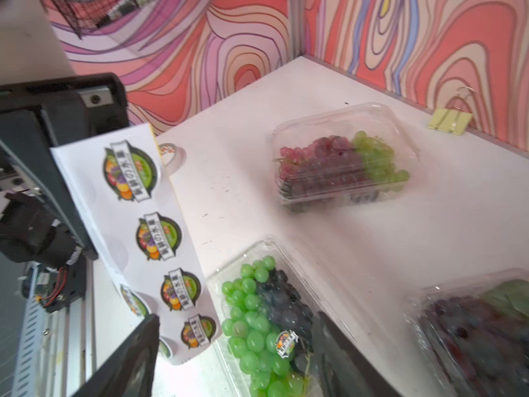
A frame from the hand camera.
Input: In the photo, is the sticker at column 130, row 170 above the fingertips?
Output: yes
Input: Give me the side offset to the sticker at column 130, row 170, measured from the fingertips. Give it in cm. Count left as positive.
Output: 4.1
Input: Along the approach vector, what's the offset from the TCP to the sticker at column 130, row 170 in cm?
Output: 1.6
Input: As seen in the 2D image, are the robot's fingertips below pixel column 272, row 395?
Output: no
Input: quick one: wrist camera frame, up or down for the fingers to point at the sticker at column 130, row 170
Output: up
